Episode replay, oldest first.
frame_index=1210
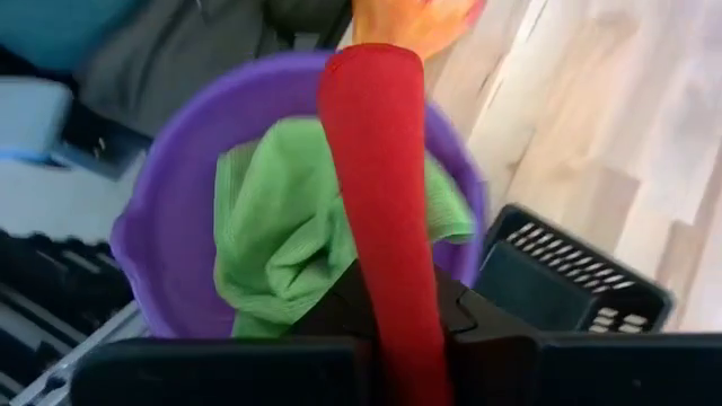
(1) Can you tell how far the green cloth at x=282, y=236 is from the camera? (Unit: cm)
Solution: 19.4cm.
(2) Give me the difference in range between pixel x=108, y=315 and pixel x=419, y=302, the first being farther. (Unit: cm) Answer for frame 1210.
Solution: 27.4cm.
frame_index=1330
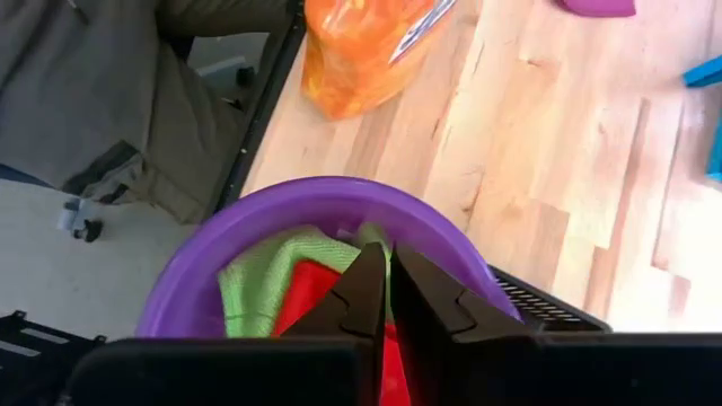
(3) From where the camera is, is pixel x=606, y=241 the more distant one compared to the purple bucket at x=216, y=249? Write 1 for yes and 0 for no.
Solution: 1
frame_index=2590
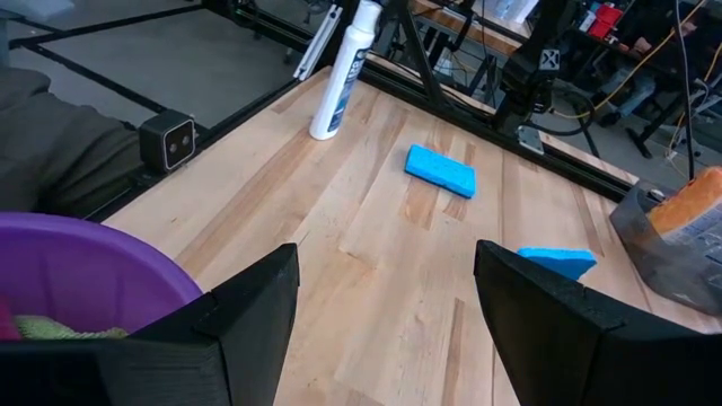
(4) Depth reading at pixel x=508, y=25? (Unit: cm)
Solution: 172.1cm.
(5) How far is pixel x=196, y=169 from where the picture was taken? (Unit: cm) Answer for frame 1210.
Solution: 19.7cm.
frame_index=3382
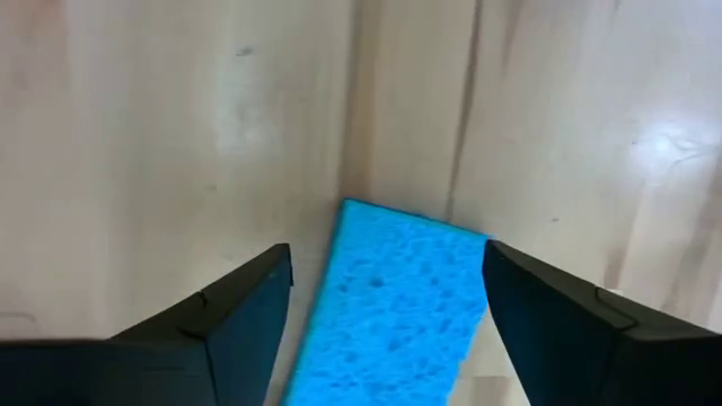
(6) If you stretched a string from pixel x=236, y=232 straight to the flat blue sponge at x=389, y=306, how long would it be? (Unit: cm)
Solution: 6.4cm.
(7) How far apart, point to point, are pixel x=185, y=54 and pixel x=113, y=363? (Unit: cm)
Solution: 10.8cm.
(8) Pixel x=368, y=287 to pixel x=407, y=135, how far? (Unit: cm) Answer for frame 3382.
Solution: 5.9cm.
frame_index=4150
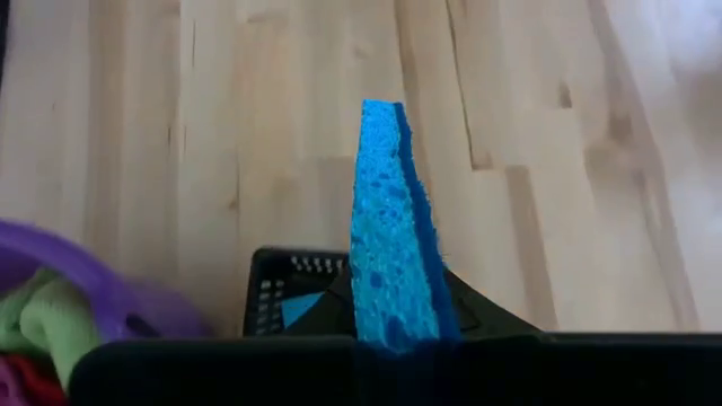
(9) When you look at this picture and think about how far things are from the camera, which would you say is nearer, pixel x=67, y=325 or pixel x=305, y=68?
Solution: Pixel x=67, y=325.
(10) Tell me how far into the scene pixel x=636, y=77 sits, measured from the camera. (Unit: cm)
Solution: 29.4cm.
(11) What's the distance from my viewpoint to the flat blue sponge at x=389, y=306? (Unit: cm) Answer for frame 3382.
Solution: 14.2cm.
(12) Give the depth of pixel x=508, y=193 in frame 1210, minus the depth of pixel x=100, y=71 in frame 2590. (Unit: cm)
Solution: -159.4cm.
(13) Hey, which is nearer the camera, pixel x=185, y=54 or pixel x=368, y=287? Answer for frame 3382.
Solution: Pixel x=185, y=54.
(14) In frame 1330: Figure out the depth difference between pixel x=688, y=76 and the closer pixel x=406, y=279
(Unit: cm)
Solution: 27.3cm.
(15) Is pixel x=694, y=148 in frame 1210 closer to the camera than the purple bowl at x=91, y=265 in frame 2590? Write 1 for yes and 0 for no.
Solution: 0
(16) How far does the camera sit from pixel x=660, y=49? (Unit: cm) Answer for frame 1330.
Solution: 36.2cm.
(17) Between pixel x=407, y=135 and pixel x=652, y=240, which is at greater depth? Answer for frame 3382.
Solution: Pixel x=652, y=240.
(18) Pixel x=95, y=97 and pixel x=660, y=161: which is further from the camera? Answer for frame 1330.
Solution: Pixel x=95, y=97.
